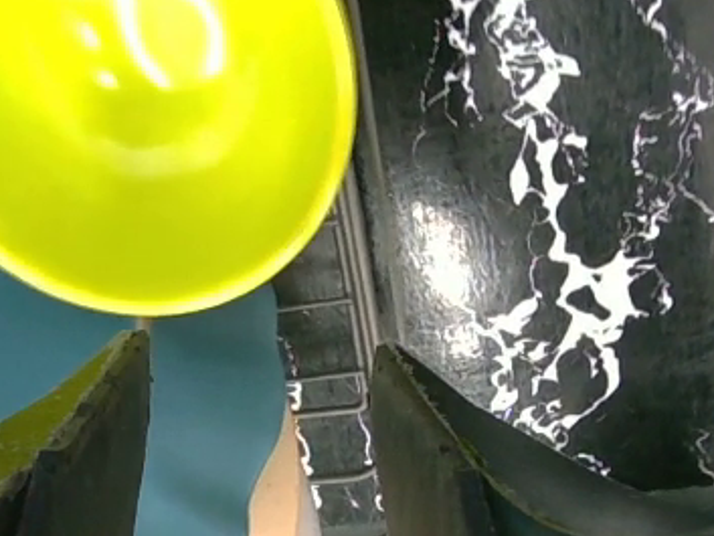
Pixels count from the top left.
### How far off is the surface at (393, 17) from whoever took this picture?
0.272 metres

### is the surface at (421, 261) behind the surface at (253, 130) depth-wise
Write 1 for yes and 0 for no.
1

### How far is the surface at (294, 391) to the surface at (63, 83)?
0.167 metres

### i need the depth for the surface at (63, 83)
0.201 metres

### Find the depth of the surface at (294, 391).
0.325 metres

